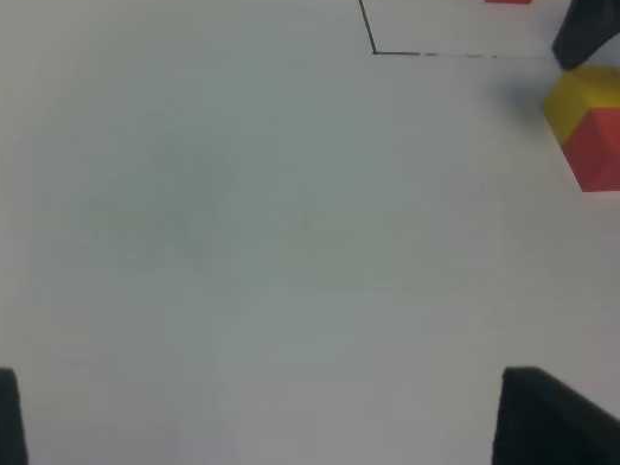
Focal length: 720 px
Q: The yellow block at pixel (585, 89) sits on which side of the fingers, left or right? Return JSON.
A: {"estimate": "right"}
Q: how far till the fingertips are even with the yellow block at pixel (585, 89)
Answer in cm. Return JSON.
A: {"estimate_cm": 37.4}
